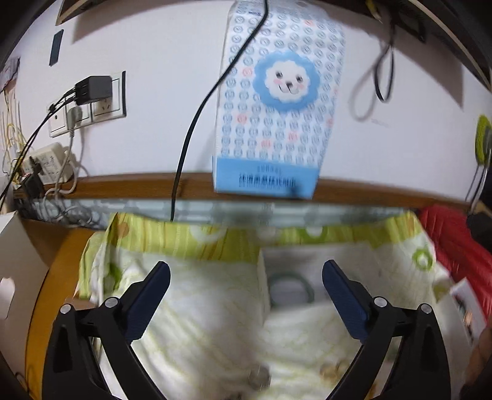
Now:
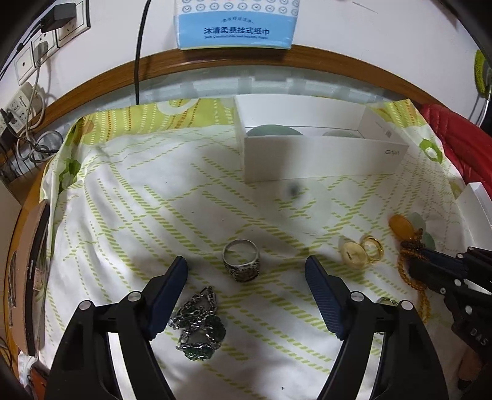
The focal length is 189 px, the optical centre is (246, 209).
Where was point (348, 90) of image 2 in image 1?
[356, 211]
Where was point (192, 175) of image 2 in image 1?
[225, 316]
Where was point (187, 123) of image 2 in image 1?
[217, 256]
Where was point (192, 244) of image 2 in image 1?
[227, 367]
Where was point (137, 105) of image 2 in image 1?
[172, 221]
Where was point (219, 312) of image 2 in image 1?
out of view
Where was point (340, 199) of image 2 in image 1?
[328, 337]
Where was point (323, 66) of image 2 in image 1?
[336, 199]
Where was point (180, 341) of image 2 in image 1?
out of view
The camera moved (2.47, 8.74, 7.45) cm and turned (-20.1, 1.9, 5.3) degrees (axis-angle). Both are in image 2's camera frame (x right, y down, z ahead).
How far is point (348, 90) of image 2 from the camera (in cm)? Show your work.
Match in image 1: (356, 211)
Lens distortion: too large to triangulate
Depth by eye: about 27.4 cm
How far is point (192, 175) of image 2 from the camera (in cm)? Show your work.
Match in image 1: (225, 316)
Lens distortion: too large to triangulate
Depth by eye: about 16.7 cm
